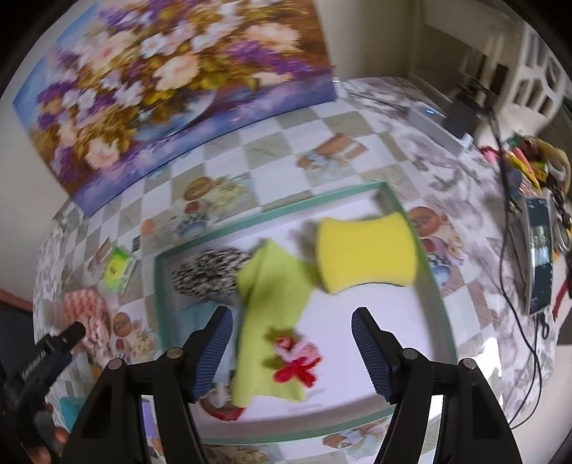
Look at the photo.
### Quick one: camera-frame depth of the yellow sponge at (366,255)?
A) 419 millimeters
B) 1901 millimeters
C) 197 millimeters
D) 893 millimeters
C

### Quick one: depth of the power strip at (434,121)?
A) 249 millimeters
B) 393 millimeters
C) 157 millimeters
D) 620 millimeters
A

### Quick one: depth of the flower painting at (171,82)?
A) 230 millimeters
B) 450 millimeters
A

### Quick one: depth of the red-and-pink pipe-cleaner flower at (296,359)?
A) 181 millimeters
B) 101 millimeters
A

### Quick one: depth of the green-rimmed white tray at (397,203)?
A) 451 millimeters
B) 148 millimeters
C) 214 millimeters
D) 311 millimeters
C

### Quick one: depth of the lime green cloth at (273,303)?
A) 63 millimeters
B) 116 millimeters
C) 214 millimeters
C

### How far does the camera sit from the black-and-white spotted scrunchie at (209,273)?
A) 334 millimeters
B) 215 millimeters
B

